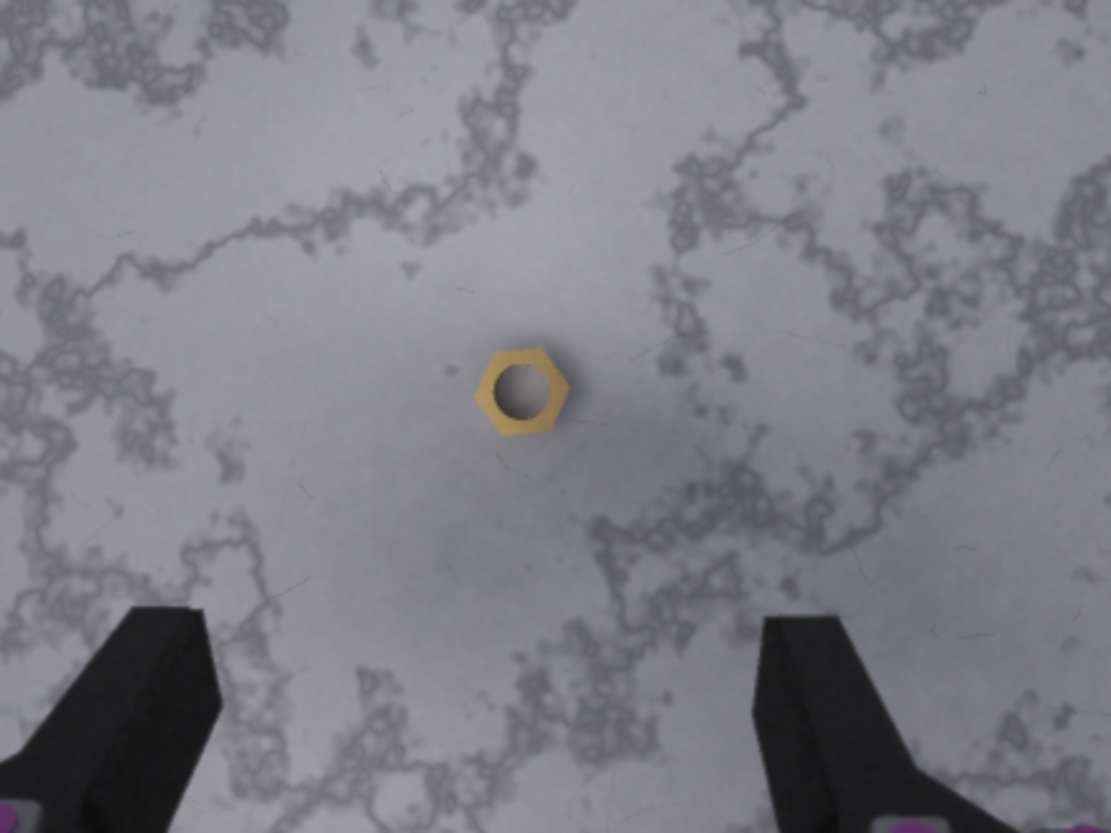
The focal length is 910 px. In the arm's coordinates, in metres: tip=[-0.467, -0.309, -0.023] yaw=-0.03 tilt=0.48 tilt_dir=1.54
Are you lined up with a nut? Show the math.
Nut: pixel (495, 406)
Going straight down, the gripper lands at: (513, 558)
Error right in the picture ~ -0.004 m
Error up in the picture ~ 0.031 m
Picture right, in the arm's axes = (cos(yaw), sin(yaw)) = (cos(-0.03), sin(-0.03)) = (1.000, -0.030)
Picture up, in the arm's axes = (-sin(yaw), cos(yaw)) = (0.030, 1.000)
Move = error right * picture right + error up * picture up = -0.004 * (1.000, -0.030) + 0.031 * (0.030, 1.000) = (-0.003, 0.031) m
Goal = tip + move = (-0.467, -0.309) + (-0.003, 0.031) = (-0.470, -0.278) m
Distance to move = sqrt((-0.003)**2 + 0.031**2) = 0.031 m
Lined up (within 0.02 m)? 0.031 >= 0.02, so no
